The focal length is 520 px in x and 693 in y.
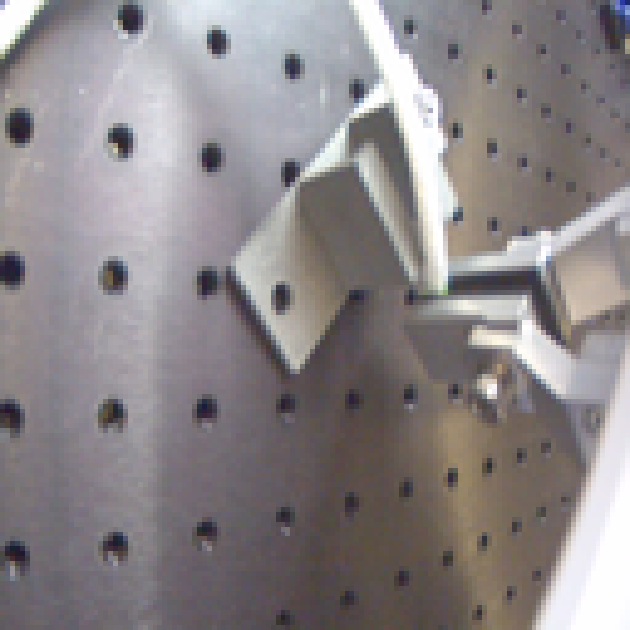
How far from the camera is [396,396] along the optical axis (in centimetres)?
17.1

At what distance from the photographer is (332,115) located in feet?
0.504

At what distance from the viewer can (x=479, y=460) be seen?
20.1 centimetres

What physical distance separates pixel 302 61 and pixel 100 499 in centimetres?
10.7

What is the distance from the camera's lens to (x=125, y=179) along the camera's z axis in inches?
4.59

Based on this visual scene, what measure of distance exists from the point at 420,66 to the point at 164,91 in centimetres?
9.7

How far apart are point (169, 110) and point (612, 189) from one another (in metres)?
0.278

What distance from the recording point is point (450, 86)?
0.616 feet

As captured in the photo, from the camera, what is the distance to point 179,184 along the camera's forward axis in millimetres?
125

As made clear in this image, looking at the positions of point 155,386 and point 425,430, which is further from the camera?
point 425,430

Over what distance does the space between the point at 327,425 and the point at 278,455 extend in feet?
0.059

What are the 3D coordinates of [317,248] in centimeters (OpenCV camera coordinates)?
(-0.1, -1.5, 14.7)

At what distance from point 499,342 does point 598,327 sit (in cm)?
20.6

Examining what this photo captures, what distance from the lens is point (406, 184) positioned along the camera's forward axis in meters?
0.146

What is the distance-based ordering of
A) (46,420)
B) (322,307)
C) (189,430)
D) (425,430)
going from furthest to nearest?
(425,430) > (322,307) > (189,430) > (46,420)

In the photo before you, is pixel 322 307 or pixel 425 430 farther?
pixel 425 430

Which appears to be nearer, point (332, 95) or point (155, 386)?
point (155, 386)

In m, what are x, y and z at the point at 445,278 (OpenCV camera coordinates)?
(0.033, -0.008, 0.132)

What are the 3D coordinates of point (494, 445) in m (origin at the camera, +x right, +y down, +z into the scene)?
(0.073, 0.040, 0.207)

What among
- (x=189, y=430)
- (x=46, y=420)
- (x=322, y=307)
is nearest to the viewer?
(x=46, y=420)

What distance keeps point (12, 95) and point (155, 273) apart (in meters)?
0.047

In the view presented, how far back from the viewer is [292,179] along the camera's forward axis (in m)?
0.155

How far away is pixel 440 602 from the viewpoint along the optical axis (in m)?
0.189
